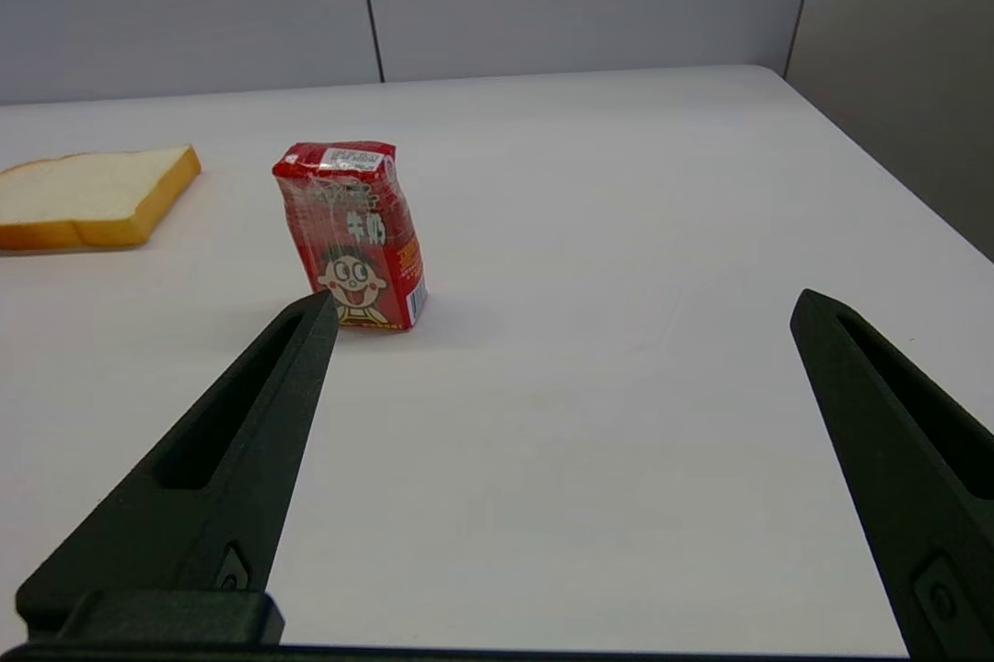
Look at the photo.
How wide must the gripper open to fit around the milk? [metres] -> ~0.052 m
Give me the depth of the bread. [metres] -> ~0.382 m
How long does the milk measure from end to end? [metres] -> ~0.086 m
